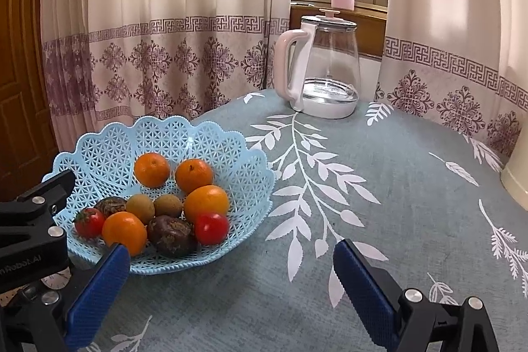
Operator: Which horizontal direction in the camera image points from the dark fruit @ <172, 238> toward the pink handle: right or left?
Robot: Right
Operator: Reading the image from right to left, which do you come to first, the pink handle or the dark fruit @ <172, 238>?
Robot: The pink handle
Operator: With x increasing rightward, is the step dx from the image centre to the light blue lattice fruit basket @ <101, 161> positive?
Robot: No
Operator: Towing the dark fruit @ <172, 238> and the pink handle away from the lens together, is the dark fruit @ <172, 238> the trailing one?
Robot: Yes
